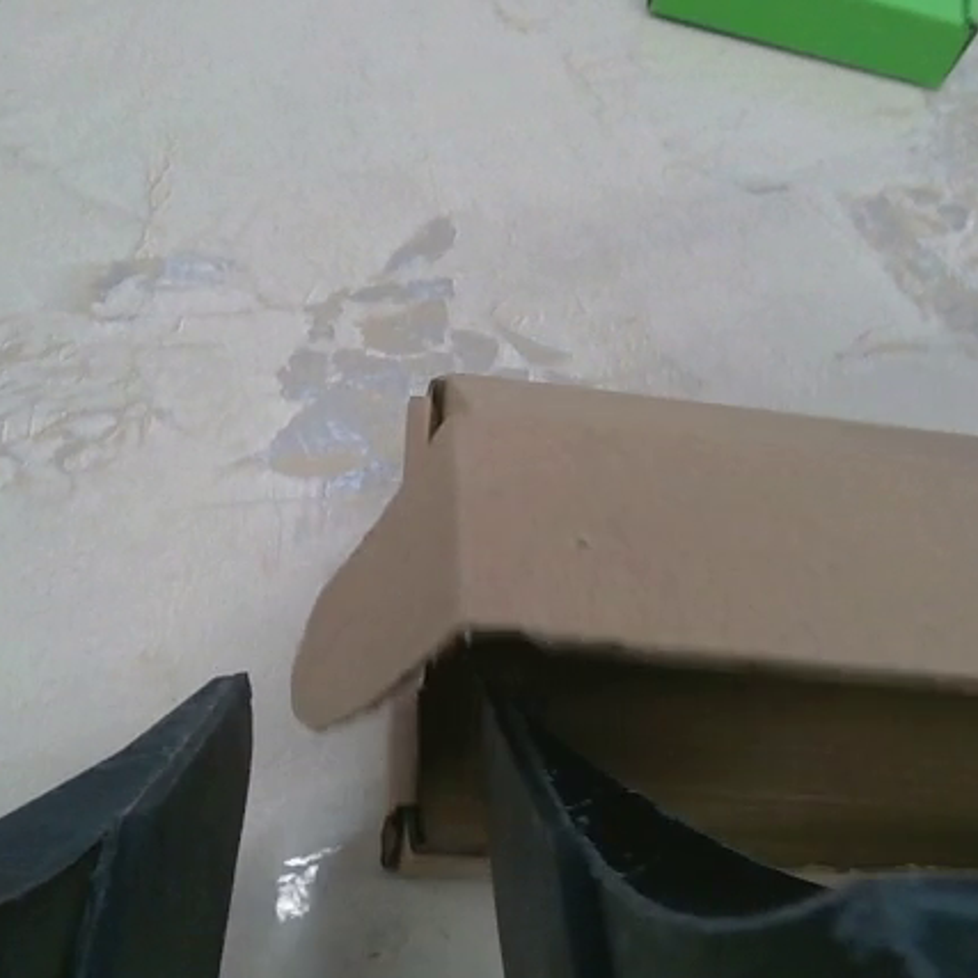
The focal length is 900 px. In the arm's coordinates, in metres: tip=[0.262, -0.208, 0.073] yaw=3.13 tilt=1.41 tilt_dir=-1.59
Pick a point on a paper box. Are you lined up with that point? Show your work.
Paper box: pixel (912, 40)
Where the gripper would land if lowered vertically: (359, 811)
Error right in the picture ≈ 0.212 m
Error up in the picture ≈ 0.306 m
Picture right, in the arm's axes = (cos(yaw), sin(yaw)) = (cos(3.13), sin(3.13)) = (-1.000, 0.012)
Picture up, in the arm's axes = (-sin(yaw), cos(yaw)) = (-0.012, -1.000)
Move = error right * picture right + error up * picture up = 0.212 * (-1.000, 0.012) + 0.306 * (-0.012, -1.000) = (-0.216, -0.303) m
New position = tip + move = (0.262, -0.208) + (-0.216, -0.303) = (0.046, -0.511) m
Length of the move = sqrt((-0.216)^2 + (-0.303)^2) = 0.372 m
Lined up (within 0.02 m)? 0.372 >= 0.02, so no
